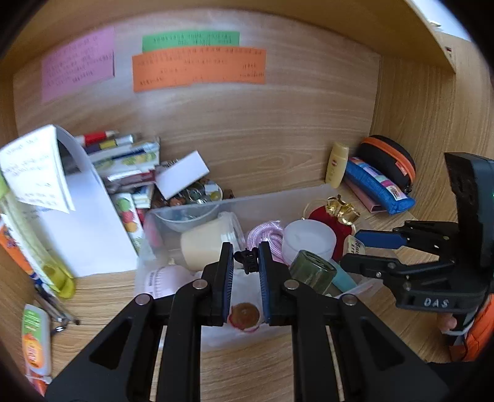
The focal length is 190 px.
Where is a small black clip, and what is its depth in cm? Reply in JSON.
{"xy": [246, 261], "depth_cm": 12.1}
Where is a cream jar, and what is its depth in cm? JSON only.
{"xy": [207, 245], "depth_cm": 19.6}
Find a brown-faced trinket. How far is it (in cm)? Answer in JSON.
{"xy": [245, 315], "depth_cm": 11.2}
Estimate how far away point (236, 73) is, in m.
0.25
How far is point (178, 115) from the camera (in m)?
0.26
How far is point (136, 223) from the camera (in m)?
0.21
